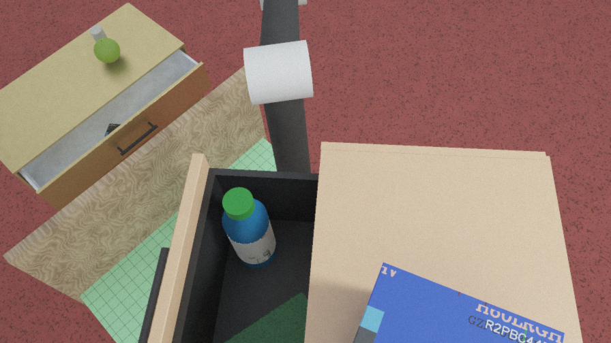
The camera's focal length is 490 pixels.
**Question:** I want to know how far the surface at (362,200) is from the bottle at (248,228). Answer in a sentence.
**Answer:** Measured in 3D, the distance from the surface at (362,200) to the bottle at (248,228) is 4.7 inches.

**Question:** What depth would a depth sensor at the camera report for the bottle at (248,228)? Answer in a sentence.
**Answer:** Looking through the camera, the bottle at (248,228) is about 19.1 inches away.

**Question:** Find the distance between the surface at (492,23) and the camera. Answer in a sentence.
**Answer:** The surface at (492,23) appears at a camera distance of 98.6 inches.

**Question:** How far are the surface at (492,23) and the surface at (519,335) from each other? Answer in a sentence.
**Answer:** The real-world distance between the surface at (492,23) and the surface at (519,335) is approximately 98.5 inches.

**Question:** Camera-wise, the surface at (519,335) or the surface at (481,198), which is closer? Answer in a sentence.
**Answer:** For the surface at (519,335) versus the surface at (481,198), closer to the camera is the surface at (519,335).

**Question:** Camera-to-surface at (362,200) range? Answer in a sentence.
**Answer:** In camera coordinates, the surface at (362,200) has a depth of 17.6 inches.

